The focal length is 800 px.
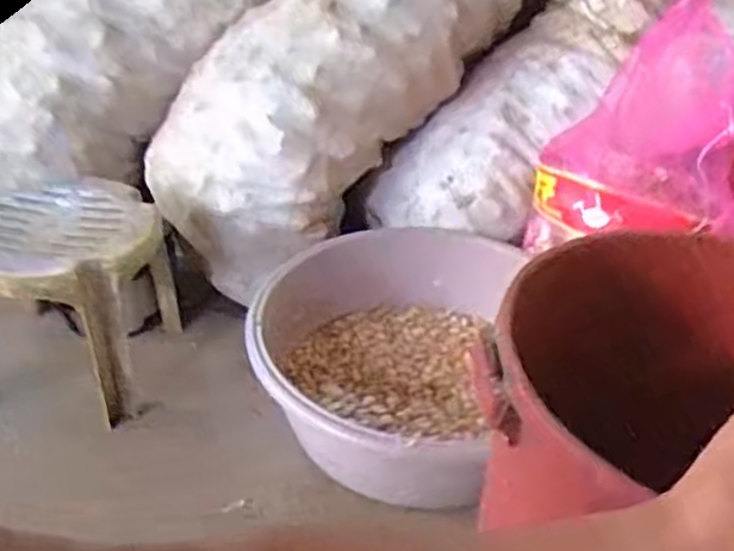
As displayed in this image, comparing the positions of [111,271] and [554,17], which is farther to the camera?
[554,17]

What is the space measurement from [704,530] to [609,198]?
1066 mm

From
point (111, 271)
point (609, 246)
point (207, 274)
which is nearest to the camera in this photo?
point (609, 246)

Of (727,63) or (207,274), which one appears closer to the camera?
(727,63)

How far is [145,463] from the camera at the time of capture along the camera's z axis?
52.12 inches

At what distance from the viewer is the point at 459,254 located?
1467 mm

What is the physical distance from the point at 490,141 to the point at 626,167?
0.838ft

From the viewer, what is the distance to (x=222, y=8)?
4.807ft

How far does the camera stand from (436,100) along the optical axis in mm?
1548

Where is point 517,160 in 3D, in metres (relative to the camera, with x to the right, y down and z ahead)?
(0.284, -0.217, 1.506)

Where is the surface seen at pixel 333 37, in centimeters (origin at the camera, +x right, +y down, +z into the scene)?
(-5.5, -38.3, 129.2)

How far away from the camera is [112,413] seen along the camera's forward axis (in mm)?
1337

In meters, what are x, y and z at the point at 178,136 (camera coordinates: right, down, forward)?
(-0.332, -0.244, 1.414)

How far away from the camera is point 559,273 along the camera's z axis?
0.902m

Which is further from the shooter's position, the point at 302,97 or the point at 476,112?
the point at 476,112

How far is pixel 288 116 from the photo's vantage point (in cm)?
134.6

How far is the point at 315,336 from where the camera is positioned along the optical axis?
145.2 centimetres

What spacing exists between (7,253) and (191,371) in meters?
0.364

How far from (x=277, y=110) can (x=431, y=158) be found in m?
0.329

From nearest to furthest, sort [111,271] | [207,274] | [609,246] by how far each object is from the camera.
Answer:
[609,246]
[111,271]
[207,274]

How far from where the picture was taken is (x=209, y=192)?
1.435 meters

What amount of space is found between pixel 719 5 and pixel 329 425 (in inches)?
36.55

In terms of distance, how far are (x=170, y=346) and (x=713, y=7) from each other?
1077 mm
